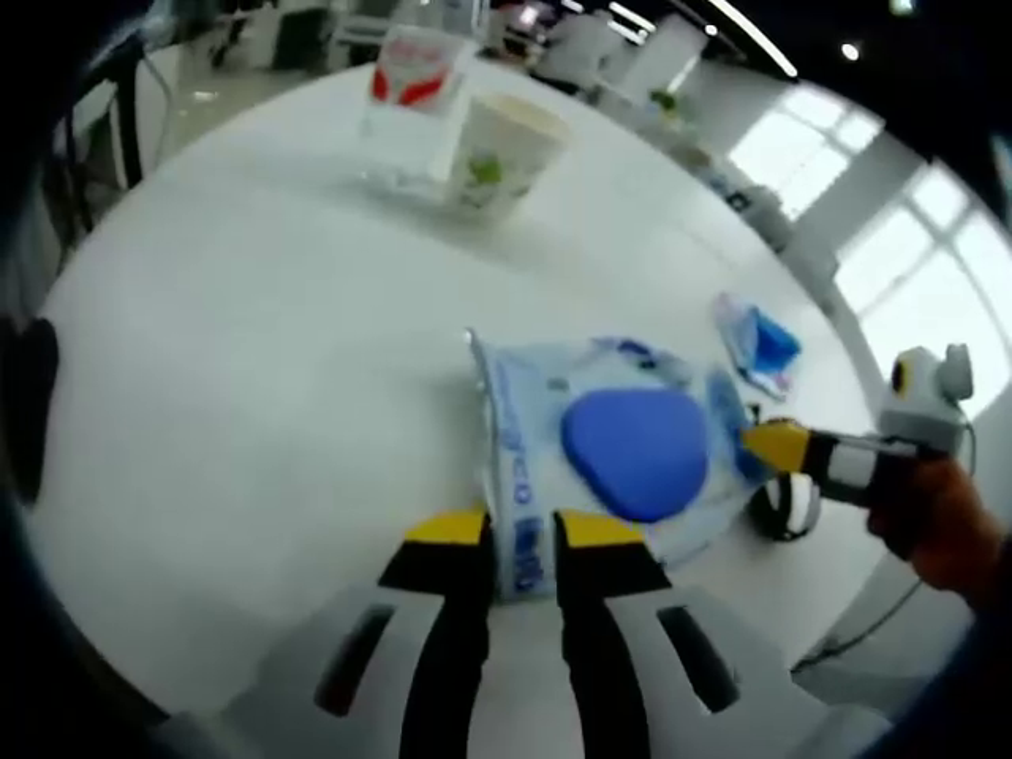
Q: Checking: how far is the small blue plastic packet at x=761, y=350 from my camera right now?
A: 11.3 in
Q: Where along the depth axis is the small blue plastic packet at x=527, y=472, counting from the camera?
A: 5.0 in
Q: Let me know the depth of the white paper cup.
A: 5.8 in
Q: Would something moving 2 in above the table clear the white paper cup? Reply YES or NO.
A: NO
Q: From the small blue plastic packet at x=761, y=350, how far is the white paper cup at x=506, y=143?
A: 12.3 in
